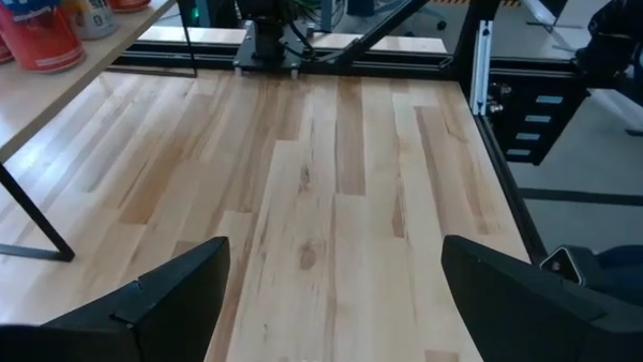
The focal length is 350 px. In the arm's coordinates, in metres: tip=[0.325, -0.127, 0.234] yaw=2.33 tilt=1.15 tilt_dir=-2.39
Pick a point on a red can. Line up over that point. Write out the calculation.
Red can: pixel (30, 19)
Going straight down, the gripper lands: below the image
Error right in the image ~ -0.278 m
Error up in the image ~ 0.289 m
Image right, in the arm's axes = (cos(yaw), sin(yaw)) = (cos(2.33), sin(2.33)) = (-0.688, 0.725)
Image up, in the arm's axes = (-sin(yaw), cos(yaw)) = (-0.725, -0.688)
Move = error right * image right + error up * image up = -0.278 * (-0.688, 0.725) + 0.289 * (-0.725, -0.688) = (-0.018, -0.400) m
Goal = tip + move = (0.325, -0.127) + (-0.018, -0.400) = (0.307, -0.527) m
Length of the move = sqrt((-0.018)**2 + (-0.400)**2) = 0.400 m
Lined up already (within 0.02 m)? 0.400 >= 0.02, so no
